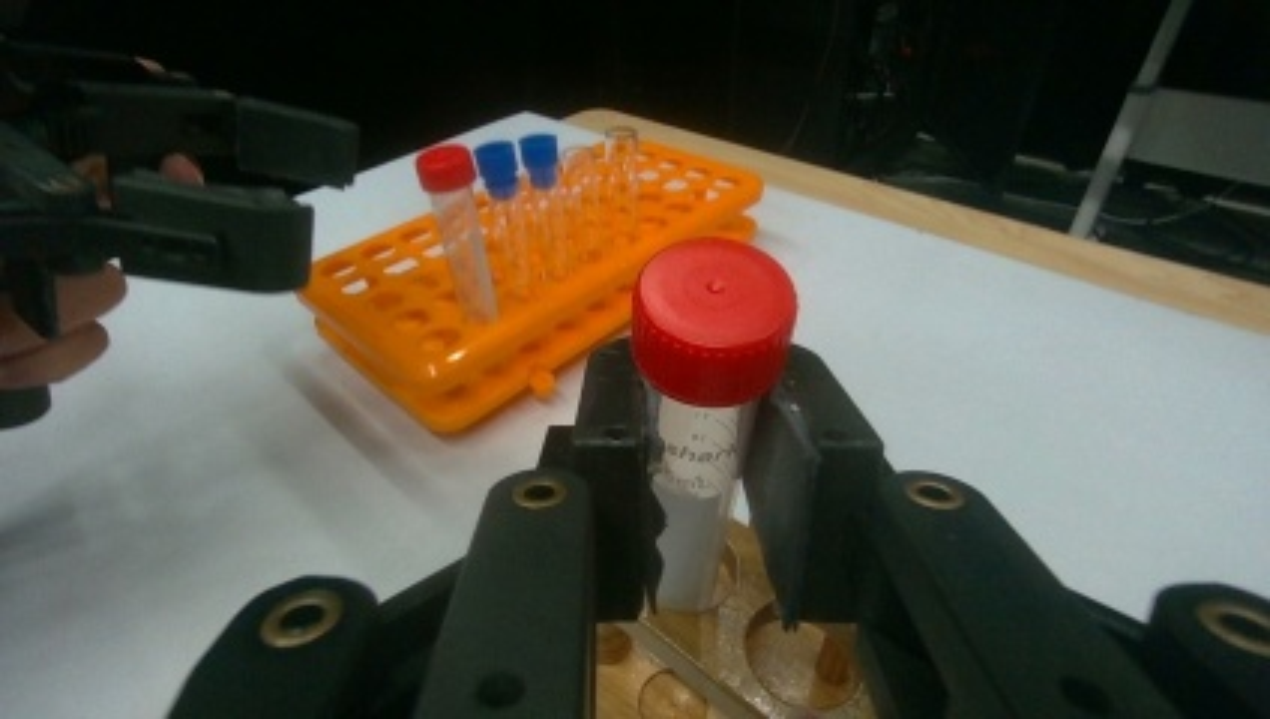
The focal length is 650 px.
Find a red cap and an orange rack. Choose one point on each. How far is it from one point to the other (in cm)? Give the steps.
Red cap: at (711, 304), depth ≈ 6.8 cm
Orange rack: at (450, 366), depth ≈ 26.4 cm
Difference across the image ≈ 8.2 cm
Depth difference = 26.4 − 6.8 = 19.6 cm
Total distance = √(difference across the image² + depth difference²) = √(8.2² + 19.6²) = 21.2 cm
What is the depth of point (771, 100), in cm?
151.2
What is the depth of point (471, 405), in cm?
28.1
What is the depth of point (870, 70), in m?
1.784
